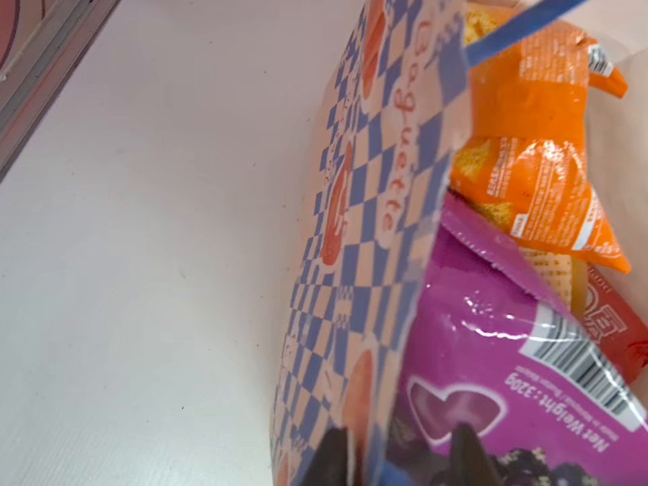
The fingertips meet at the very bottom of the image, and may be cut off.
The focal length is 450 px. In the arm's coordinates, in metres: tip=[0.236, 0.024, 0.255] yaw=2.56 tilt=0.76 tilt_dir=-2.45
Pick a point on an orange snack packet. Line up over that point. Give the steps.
Orange snack packet: at (519, 169)
Where the gripper would land: (292, 366)
Gap right in the picture ≈ 0.074 m
Gap up in the picture ≈ 0.084 m
Picture right, in the arm's axes = (cos(yaw), sin(yaw)) = (cos(2.56), sin(2.56)) = (-0.836, 0.549)
Picture up, in the arm's axes = (-sin(yaw), cos(yaw)) = (-0.549, -0.836)
Move = gap right * picture right + gap up * picture up = 0.074 * (-0.836, 0.549) + 0.084 * (-0.549, -0.836) = (-0.108, -0.030) m
Goal = tip + move = (0.236, 0.024) + (-0.108, -0.030) = (0.128, -0.006) m
Distance to move = sqrt((-0.108)^2 + (-0.030)^2) = 0.112 m
Lined up before the move (within 0.02 m)? 0.112 >= 0.02, so no
